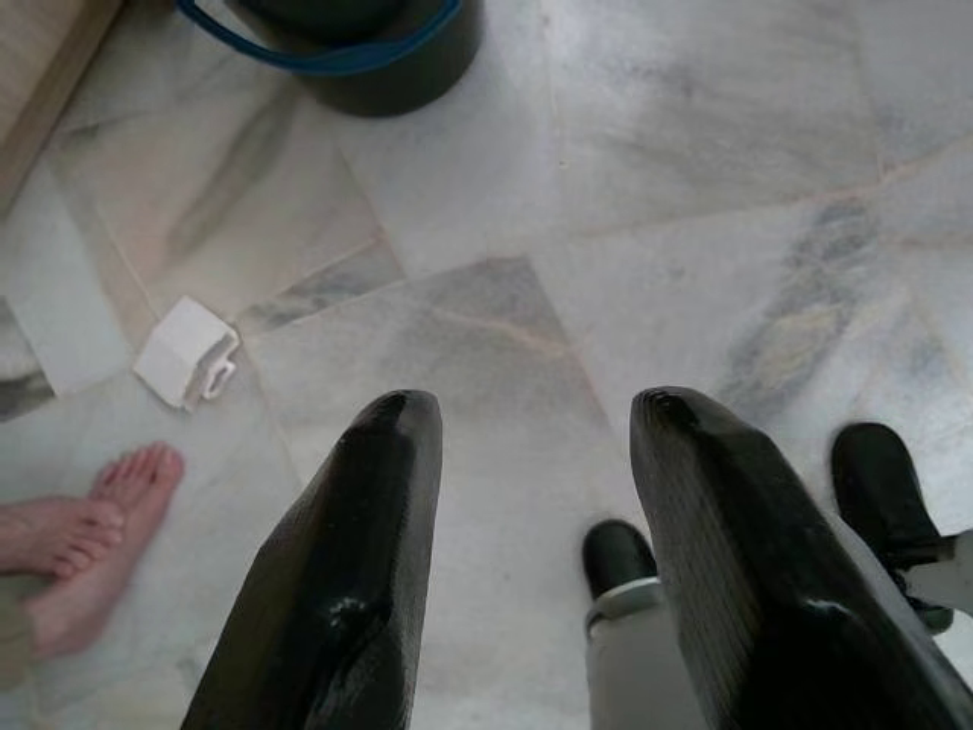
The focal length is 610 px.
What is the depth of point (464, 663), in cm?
63.6
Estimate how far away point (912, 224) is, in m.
0.611
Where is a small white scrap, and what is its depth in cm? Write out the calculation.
Pixel: (184, 352)
Opposite edges: (159, 397), (218, 318)
Apparent span = √((218 - 159)² + (397 - 318)²) = 99 px
Real span ≈ 11.0 cm
Depth = focal length · real span / apparent span = 610 · 11.0 / 99 = 67.8 cm
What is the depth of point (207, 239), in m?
0.704
